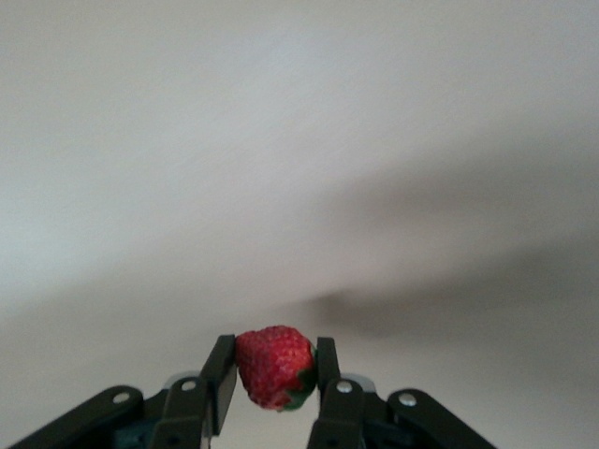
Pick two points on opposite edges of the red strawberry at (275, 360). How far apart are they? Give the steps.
Actual size ≈ 3.1 cm
Edge pixels: (274, 327), (278, 410)
Size in the image = √((278 − 274)² + (410 − 327)²) = 83 px
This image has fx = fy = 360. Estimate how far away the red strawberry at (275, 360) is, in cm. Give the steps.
Distance = focal length × actual size ÷ size in the image = 360 × 3.1 ÷ 83 = 13.4 cm
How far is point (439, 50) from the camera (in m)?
0.175
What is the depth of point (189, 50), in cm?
20.4
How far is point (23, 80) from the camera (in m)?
0.232
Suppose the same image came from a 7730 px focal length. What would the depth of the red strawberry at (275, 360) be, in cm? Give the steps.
Distance = focal length × actual size ÷ size in the image = 7730 × 3.1 ÷ 83 = 288.7 cm
